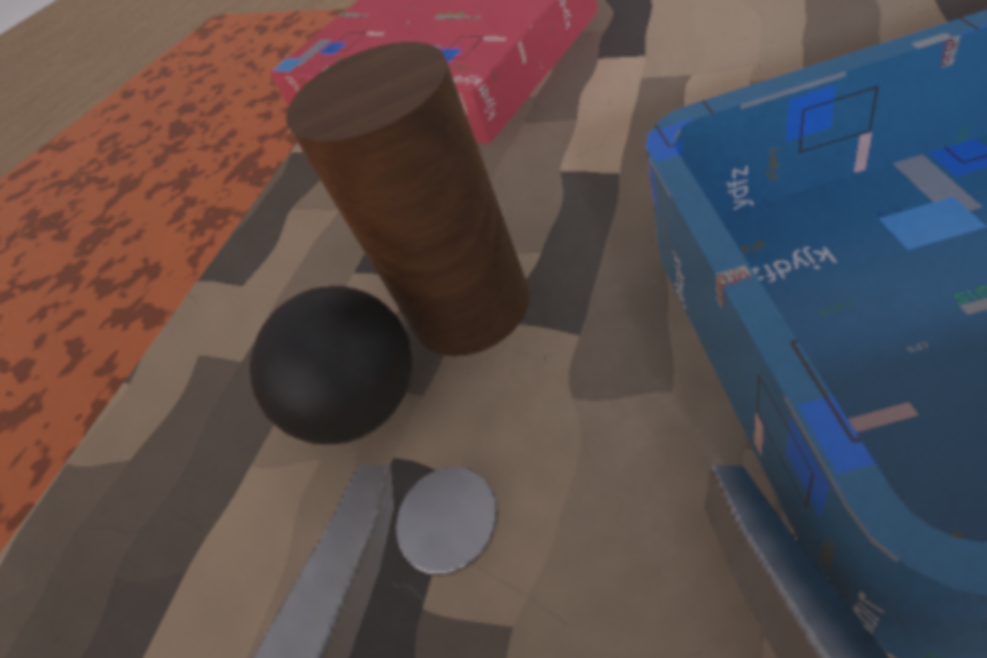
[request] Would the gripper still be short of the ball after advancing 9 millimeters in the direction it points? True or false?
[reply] True.
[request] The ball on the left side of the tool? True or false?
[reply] True.
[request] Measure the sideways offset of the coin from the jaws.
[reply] Left by 22 millimeters.
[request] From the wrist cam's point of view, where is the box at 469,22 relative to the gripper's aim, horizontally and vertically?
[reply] Left by 23 millimeters; up by 86 millimeters.
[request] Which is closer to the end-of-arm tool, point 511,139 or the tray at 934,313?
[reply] The tray.
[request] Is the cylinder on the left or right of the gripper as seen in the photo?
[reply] Left.
